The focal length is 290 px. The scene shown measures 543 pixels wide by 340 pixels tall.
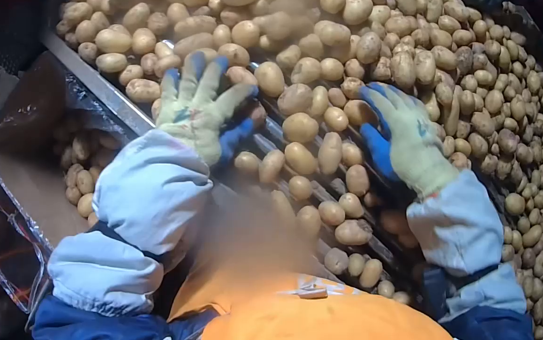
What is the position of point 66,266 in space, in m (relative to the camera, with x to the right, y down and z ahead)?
(-0.207, 0.100, 0.228)

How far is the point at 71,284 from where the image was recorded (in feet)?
0.72

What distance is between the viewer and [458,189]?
287mm

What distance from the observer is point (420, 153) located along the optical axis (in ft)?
1.07

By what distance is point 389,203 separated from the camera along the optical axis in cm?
45.2

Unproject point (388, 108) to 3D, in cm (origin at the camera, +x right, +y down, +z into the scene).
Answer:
(16.0, -8.2, 36.1)

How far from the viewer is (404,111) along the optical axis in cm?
35.3

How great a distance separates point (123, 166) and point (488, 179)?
0.69 m

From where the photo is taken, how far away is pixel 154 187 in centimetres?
27.3

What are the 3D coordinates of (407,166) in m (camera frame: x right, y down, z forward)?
(0.171, -0.005, 0.333)

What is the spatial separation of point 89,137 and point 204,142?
42.6 cm

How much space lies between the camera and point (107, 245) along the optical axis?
24.9 cm

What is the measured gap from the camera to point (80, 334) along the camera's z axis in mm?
177

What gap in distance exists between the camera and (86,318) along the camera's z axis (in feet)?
0.65
